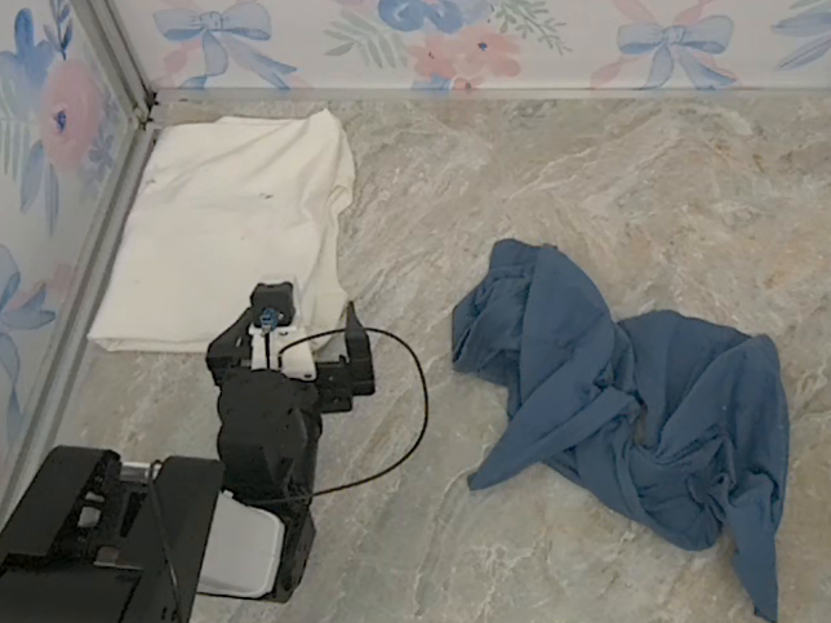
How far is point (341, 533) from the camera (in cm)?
88.7
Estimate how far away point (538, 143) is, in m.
1.19
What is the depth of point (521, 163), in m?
1.17
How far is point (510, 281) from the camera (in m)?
1.02
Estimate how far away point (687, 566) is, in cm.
86.5
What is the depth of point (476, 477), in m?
0.91
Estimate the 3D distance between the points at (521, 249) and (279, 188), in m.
0.29
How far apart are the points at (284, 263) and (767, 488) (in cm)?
54.7
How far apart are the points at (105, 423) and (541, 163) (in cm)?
55.0
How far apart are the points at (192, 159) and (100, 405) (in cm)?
31.7
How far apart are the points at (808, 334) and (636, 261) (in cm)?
19.9
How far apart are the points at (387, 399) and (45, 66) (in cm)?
53.6
